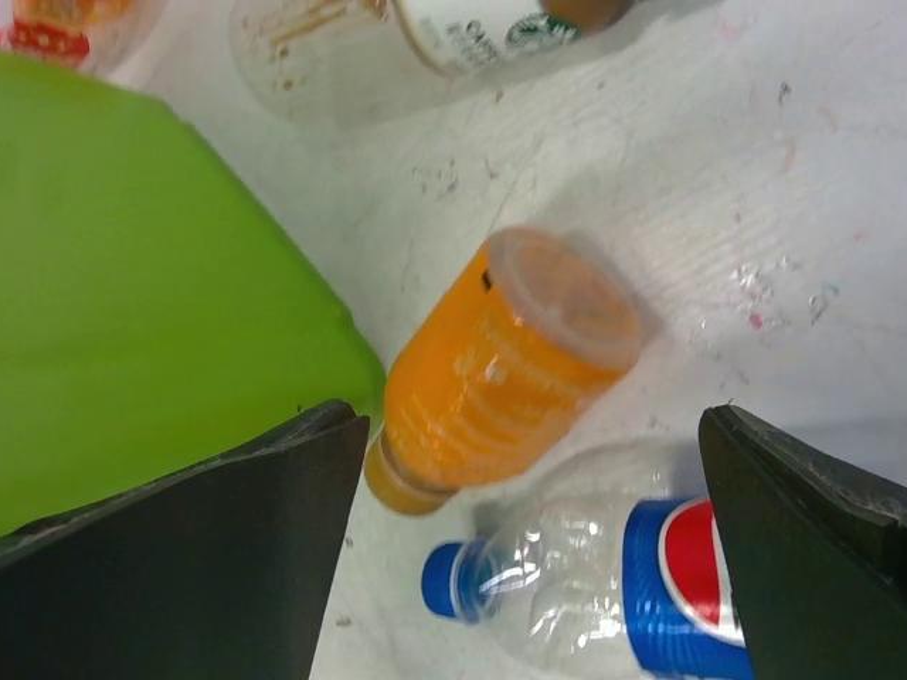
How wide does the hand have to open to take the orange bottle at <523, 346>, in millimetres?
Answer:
The physical width of the orange bottle at <523, 346> comes out to 57 millimetres.
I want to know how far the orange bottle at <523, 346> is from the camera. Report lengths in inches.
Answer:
In camera coordinates, the orange bottle at <523, 346> has a depth of 6.9 inches.
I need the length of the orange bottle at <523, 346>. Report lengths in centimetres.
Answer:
The span of the orange bottle at <523, 346> along its longest direction is 12.0 centimetres.
